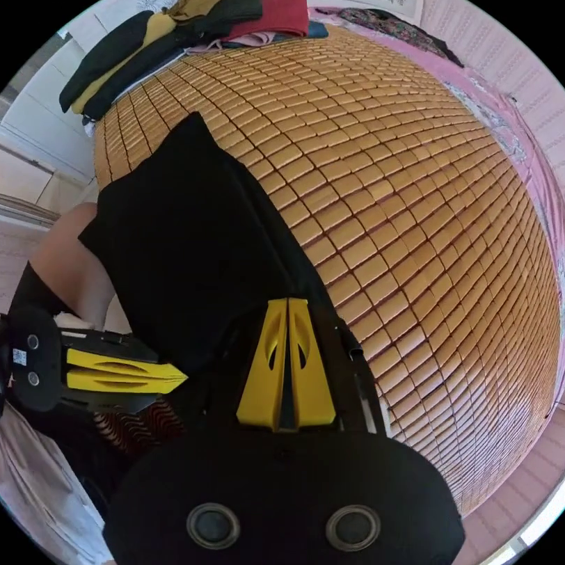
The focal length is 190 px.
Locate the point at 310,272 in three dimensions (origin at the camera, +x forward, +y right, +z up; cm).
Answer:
(19.8, 2.8, 1.0)

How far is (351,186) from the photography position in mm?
211

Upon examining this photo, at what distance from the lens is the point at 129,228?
210 millimetres

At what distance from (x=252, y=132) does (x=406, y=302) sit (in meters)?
0.288

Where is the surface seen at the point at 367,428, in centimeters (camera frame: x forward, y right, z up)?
(4.9, 2.8, -4.7)

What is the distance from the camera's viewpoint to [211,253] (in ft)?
0.661

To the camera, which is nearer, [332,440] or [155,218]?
[332,440]

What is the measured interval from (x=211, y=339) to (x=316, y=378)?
15.5 cm

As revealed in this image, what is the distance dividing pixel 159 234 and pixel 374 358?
0.283m

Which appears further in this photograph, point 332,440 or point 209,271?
point 209,271

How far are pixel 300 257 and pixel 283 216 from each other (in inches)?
1.98

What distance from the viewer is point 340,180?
0.212 m

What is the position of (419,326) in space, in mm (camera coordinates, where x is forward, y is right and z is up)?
(187, 155, -47)

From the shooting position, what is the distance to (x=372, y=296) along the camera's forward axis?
7.62 inches

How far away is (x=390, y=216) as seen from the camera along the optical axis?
205 mm

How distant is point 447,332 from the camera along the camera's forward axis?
0.184 metres

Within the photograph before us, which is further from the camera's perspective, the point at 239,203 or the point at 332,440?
the point at 239,203

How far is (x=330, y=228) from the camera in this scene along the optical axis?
0.670 ft

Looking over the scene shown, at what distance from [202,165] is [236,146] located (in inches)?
1.95

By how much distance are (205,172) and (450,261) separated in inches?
12.87

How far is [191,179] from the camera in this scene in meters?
0.213
